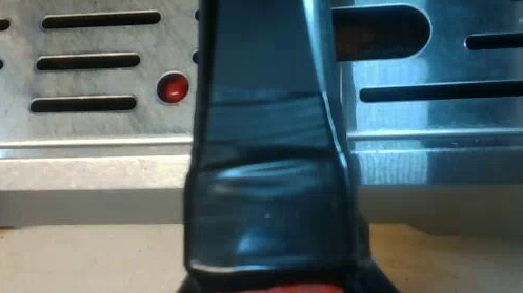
Q: Before I do anything, I need to know how wide the small red button at pixel (172, 87) is.
A: 0.4 in.
Q: What's the depth to the small red button at pixel (172, 87)?
A: 8.4 in.
